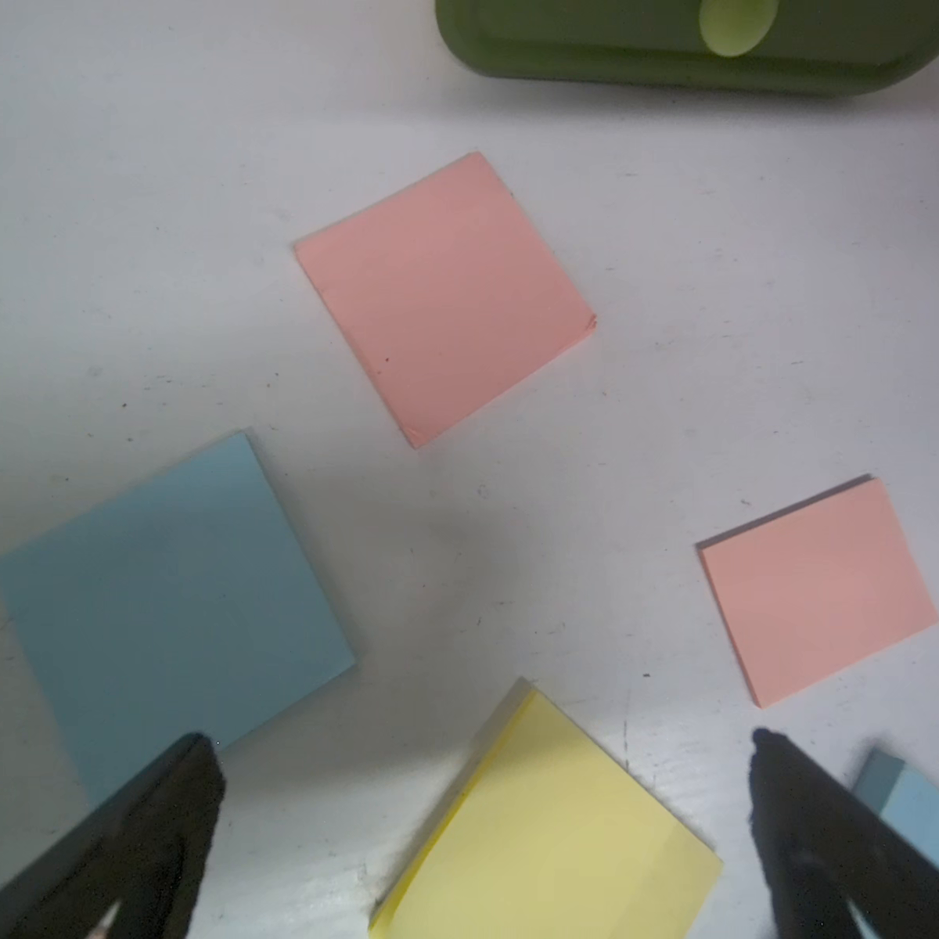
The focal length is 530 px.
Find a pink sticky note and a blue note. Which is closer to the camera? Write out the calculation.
Pink sticky note: pixel (454, 301), depth ≈ 18.6 cm
Blue note: pixel (178, 627), depth ≈ 15.5 cm
Compare the depths: 15.5 < 18.6
Answer: blue note
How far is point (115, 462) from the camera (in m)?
0.162
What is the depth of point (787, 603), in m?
0.182
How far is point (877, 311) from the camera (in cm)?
20.9
